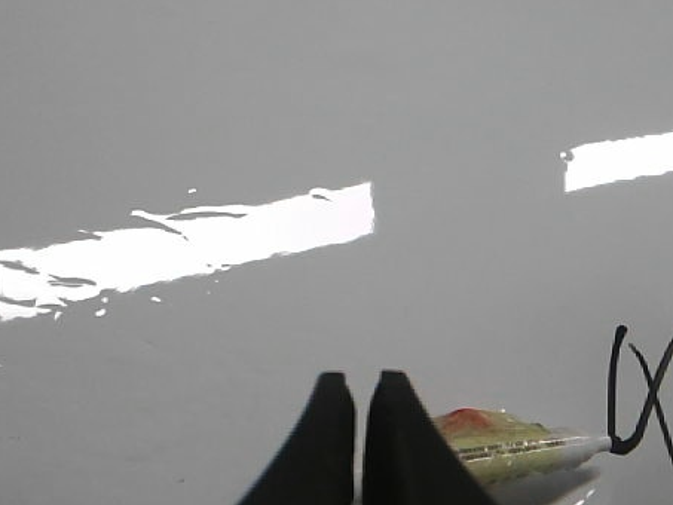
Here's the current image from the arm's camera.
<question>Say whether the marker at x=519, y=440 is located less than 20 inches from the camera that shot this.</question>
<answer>Yes</answer>
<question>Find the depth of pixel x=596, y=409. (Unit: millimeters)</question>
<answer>332 millimeters</answer>
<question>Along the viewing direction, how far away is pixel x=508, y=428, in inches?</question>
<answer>11.5 inches</answer>
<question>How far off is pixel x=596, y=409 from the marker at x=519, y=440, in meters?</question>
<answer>0.066 meters</answer>
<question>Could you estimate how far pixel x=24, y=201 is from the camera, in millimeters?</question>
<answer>289 millimeters</answer>
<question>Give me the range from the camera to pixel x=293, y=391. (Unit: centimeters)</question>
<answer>29.0 centimeters</answer>
